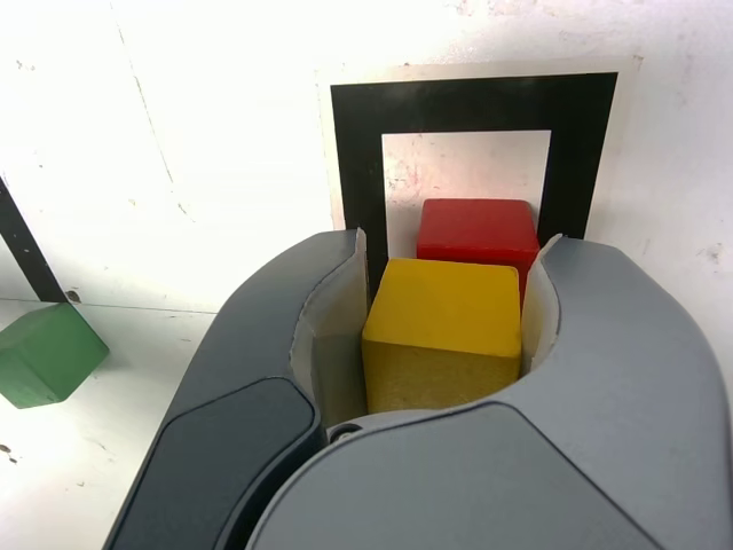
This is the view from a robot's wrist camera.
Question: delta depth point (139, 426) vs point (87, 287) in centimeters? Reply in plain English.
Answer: Close to 6.7 cm.

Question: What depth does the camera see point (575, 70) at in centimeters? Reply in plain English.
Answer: 14.7 cm from the camera.

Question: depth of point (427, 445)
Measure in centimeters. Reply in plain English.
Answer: The camera is 5.8 cm from point (427, 445).

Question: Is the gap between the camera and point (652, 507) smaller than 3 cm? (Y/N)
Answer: N

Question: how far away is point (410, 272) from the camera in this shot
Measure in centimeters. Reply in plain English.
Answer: That's 13.4 cm.

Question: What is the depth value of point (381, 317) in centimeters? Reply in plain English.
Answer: I'd say 12.0 cm.

